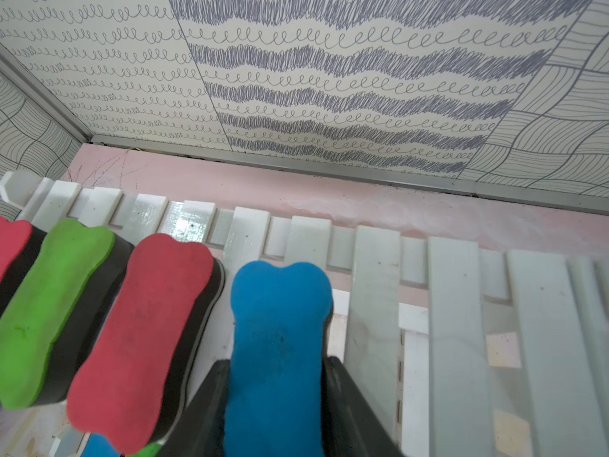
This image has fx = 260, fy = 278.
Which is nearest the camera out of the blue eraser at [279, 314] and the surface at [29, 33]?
blue eraser at [279, 314]
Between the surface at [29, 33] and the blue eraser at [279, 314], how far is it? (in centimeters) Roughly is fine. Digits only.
60
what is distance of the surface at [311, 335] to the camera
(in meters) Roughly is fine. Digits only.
0.09
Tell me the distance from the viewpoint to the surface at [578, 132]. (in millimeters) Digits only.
360
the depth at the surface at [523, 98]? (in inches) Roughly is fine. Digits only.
13
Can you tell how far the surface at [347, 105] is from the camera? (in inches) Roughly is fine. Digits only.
15
